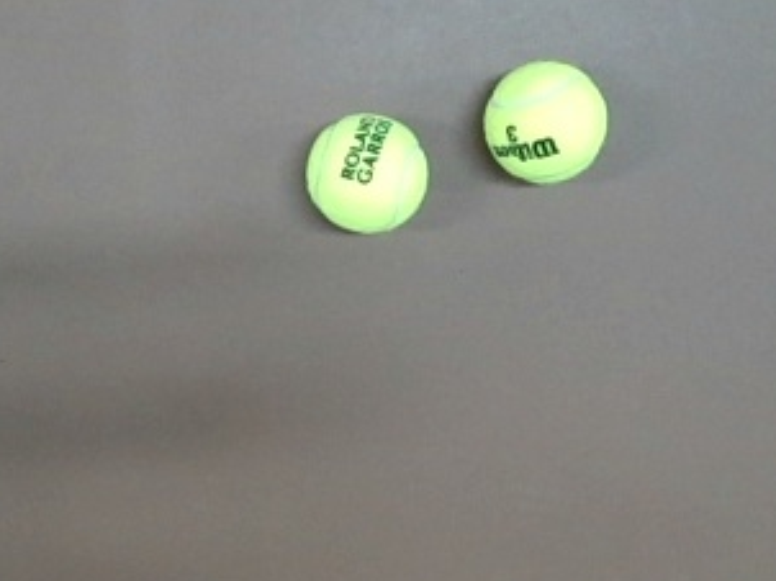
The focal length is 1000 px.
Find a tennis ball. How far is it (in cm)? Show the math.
Location: (368, 170)
Endpoints: (307, 173), (425, 173)
Span in pixels = 425 - 307 = 118 px
Physical span ≈ 6.6 cm
Depth = focal length × physical span / span in pixels = 1000 × 6.6 / 118 = 55.9 cm
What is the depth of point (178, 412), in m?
0.63
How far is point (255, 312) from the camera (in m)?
0.62
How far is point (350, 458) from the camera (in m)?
0.64
